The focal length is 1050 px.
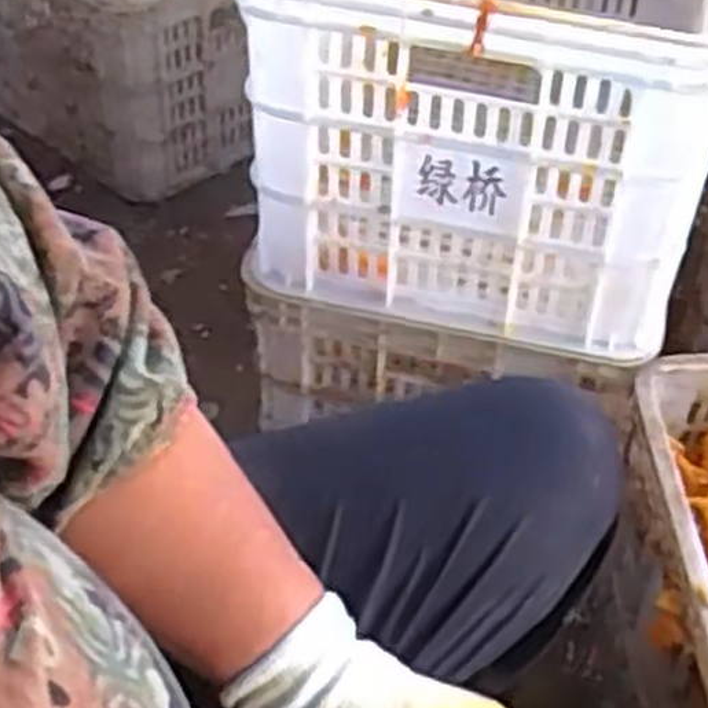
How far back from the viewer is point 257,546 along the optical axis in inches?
17.18

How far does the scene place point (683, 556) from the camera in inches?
28.54

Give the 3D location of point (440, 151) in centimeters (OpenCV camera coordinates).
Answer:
(6.2, -14.6, 74.8)

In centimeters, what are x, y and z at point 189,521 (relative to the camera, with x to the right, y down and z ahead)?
(-6.3, 6.4, 42.9)

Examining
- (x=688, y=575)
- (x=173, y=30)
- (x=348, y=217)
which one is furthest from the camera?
(x=173, y=30)

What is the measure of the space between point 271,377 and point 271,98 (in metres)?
0.288

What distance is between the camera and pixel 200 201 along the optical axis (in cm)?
143.7

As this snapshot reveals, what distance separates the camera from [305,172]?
2.605ft

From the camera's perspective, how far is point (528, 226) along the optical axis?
0.772 meters

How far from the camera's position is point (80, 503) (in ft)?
1.324

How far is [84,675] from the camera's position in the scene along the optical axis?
281mm

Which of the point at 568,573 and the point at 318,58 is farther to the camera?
the point at 318,58

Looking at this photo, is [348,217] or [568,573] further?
[348,217]

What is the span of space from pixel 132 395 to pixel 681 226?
0.477 m

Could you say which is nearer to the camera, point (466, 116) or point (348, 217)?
point (466, 116)

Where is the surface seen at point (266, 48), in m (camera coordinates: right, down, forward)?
(-0.061, -0.211, 0.723)

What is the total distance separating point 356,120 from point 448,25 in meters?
0.109

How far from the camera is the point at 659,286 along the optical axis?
78.6cm

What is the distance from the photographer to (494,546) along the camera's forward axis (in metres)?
0.520

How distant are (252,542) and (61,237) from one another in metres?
0.142

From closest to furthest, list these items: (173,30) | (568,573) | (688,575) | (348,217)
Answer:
(568,573) → (688,575) → (348,217) → (173,30)

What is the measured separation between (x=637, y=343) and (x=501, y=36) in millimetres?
287

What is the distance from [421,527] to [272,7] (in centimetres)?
37.0
